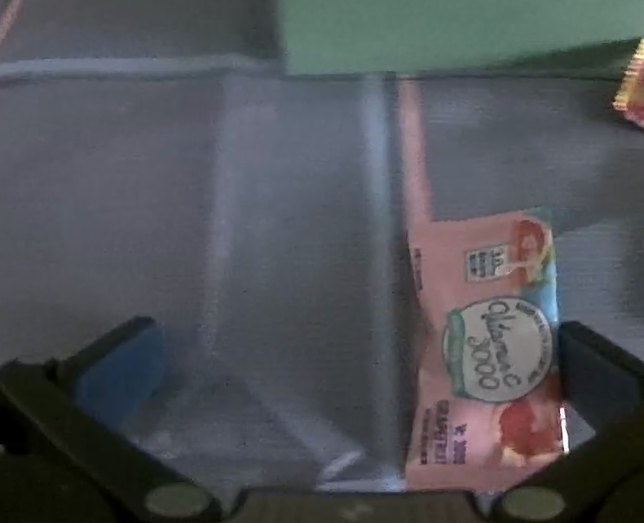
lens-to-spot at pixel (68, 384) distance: 10.0 centimetres
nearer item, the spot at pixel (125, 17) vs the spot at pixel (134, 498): The spot at pixel (134, 498)
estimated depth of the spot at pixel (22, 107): 19.6 centimetres
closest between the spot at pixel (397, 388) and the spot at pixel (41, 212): The spot at pixel (397, 388)
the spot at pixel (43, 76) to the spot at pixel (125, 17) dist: 4.0 centimetres
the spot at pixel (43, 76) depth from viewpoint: 20.3 centimetres
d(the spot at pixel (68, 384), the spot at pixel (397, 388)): 8.3 centimetres
